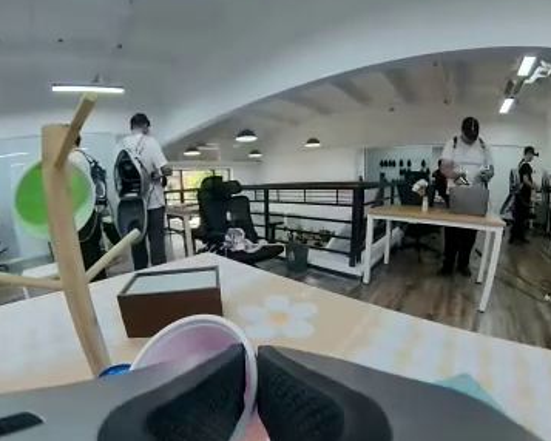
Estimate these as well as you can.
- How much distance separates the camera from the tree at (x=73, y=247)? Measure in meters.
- Approx. 0.14 m
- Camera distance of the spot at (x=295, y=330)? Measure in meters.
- Approx. 0.43 m
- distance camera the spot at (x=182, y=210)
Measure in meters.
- Approx. 2.95 m
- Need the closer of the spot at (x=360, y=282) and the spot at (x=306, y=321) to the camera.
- The spot at (x=306, y=321)
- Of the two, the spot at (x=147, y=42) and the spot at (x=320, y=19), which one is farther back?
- The spot at (x=147, y=42)
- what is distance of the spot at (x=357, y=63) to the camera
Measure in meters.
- Approx. 2.30 m
